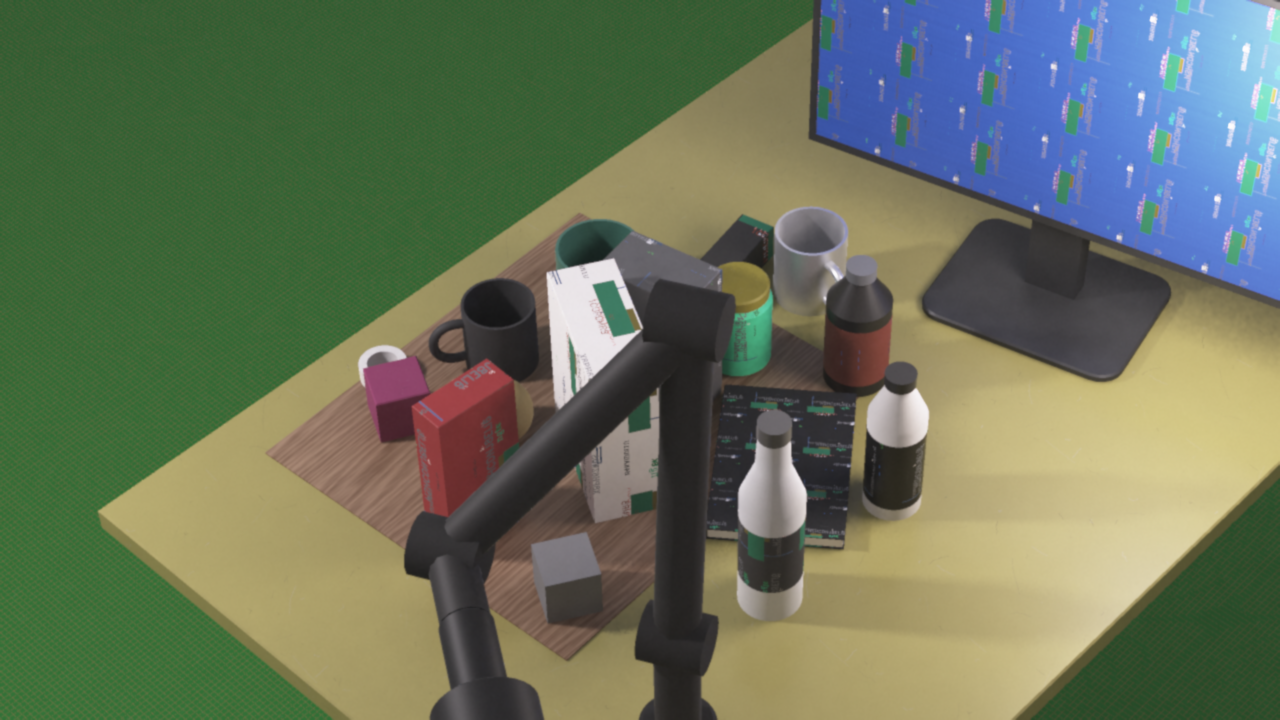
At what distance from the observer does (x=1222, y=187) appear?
92.29 inches

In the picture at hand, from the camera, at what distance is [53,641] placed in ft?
11.31

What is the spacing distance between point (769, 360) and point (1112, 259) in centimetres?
38.6

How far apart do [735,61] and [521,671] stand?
225.8cm

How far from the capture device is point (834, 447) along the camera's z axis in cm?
240.5

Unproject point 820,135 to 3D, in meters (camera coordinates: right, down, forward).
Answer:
(0.187, -0.233, 2.583)

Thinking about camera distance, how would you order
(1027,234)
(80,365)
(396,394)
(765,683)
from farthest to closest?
(80,365) > (1027,234) > (396,394) > (765,683)

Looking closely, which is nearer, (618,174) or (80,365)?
(618,174)

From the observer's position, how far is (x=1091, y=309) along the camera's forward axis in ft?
8.34

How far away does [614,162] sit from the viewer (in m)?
2.74

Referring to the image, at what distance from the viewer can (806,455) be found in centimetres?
239.8

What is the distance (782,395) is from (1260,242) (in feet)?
1.57

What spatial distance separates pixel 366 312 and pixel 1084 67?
1787 mm

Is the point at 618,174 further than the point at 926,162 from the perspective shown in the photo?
Yes

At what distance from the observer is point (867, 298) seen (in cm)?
239.5

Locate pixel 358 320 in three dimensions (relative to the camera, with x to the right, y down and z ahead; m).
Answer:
(-0.439, -0.062, 3.891)

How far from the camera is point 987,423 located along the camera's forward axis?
2445 millimetres
